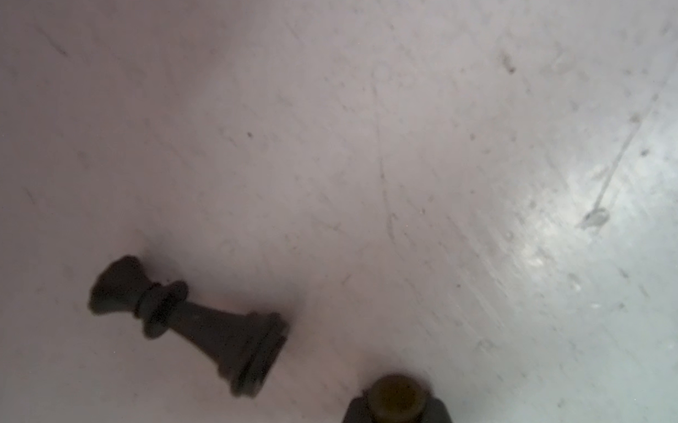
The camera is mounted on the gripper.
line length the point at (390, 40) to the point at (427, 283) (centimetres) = 4.9
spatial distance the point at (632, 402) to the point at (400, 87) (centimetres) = 9.1
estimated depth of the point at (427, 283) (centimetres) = 8.4
